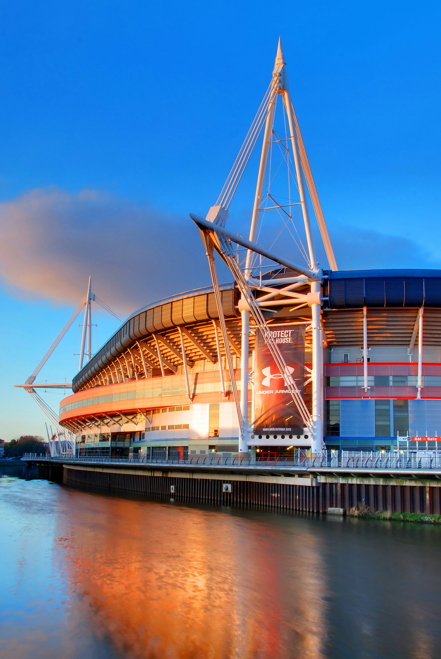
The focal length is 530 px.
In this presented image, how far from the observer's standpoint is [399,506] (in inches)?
1240

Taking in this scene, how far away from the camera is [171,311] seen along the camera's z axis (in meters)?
53.1

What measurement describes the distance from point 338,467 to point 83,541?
1673cm

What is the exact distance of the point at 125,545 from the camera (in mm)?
24761

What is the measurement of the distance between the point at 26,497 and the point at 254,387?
25.8m

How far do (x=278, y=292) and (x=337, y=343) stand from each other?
878cm

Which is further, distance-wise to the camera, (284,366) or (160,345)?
(160,345)

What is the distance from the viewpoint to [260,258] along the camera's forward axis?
4593 cm

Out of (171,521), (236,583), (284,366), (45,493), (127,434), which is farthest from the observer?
(127,434)

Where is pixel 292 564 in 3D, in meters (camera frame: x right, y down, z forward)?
(2.88, 9.42, 20.72)

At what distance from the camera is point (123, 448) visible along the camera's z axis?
72014 mm

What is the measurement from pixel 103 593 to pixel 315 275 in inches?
1175

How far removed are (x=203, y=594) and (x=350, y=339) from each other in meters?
33.3

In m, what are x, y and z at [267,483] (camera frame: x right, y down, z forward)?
(3.55, 11.61, 39.29)

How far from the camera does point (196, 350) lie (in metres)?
56.0

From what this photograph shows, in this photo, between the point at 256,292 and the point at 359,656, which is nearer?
the point at 359,656

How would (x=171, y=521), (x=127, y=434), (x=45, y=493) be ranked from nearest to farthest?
(x=171, y=521) → (x=45, y=493) → (x=127, y=434)

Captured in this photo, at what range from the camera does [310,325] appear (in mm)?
44245

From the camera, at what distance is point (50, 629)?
13247 millimetres

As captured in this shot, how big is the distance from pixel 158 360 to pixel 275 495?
29751 millimetres

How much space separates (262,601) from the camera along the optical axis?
1597cm

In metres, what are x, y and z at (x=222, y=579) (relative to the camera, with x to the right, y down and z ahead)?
(0.07, 9.00, 18.60)

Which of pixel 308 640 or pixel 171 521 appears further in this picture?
pixel 171 521
